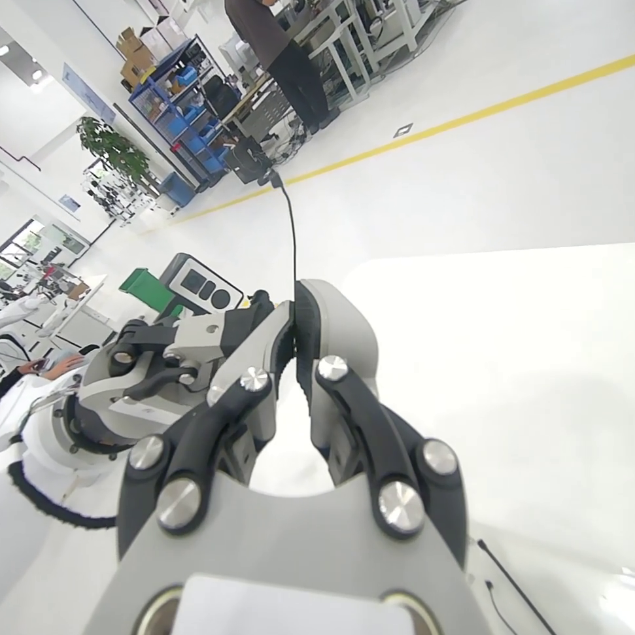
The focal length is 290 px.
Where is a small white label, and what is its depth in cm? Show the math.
Position in the image: (228, 621)
Opposite edges: (175, 620), (411, 620)
Span in pixels = 411 - 175 = 236 px
Actual span ≈ 3.5 cm
Distance = focal length × actual span / span in pixels = 290 × 3.5 / 236 = 4.3 cm
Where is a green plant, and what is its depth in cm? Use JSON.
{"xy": [120, 155], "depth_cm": 481.0}
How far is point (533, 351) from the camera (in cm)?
27.1
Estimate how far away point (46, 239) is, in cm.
539.7
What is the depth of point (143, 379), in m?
0.152
